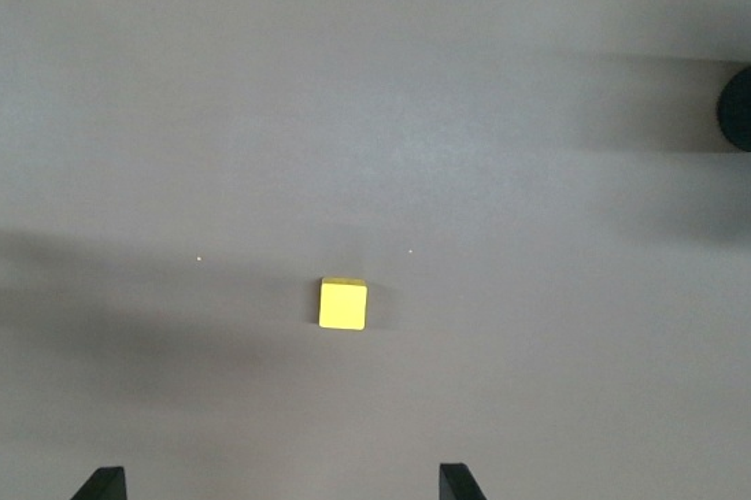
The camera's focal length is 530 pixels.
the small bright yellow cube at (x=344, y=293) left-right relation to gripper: right
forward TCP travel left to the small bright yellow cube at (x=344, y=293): 41.3 centimetres
